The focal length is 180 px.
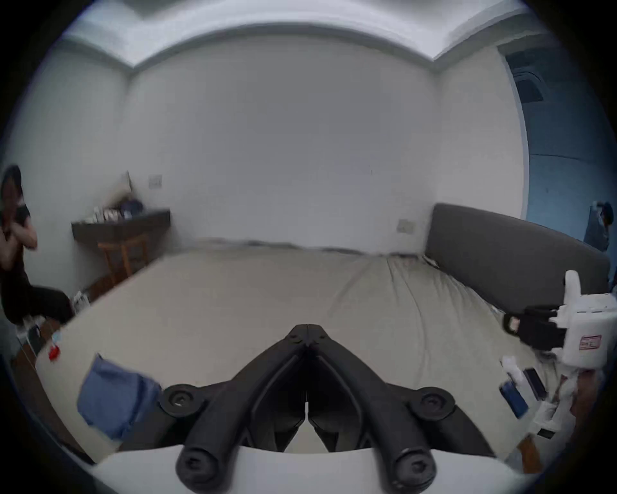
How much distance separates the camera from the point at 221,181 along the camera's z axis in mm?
1233

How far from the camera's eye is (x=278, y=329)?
0.538 metres

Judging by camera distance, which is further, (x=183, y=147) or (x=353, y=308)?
(x=183, y=147)

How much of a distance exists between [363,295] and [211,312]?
637mm

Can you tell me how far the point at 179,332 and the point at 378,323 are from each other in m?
0.672

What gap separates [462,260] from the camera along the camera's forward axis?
964 mm

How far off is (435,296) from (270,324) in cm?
83.5

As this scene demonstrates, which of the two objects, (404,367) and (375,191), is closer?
(404,367)

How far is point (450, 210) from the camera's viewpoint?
109.6cm

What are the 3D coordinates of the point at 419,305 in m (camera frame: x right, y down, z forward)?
(0.513, 0.266, 0.722)

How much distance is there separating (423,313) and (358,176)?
3.342 ft

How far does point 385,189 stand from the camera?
129.4 cm

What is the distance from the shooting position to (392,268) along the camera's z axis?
1.167 meters

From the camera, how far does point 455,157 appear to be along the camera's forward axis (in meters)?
1.165

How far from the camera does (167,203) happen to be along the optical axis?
124.8 cm

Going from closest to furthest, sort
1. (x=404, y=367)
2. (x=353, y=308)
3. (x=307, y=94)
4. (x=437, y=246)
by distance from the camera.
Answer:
(x=404, y=367)
(x=353, y=308)
(x=307, y=94)
(x=437, y=246)

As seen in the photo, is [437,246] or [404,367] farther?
[437,246]

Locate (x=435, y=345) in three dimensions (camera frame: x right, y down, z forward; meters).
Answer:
(0.430, 0.334, 0.465)

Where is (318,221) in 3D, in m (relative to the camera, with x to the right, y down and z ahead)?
(0.076, -0.194, 1.355)

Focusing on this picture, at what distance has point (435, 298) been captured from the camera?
2.544 feet

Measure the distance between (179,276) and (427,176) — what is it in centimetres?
186.9

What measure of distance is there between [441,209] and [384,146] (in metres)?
0.681

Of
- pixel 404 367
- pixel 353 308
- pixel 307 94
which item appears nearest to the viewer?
pixel 404 367
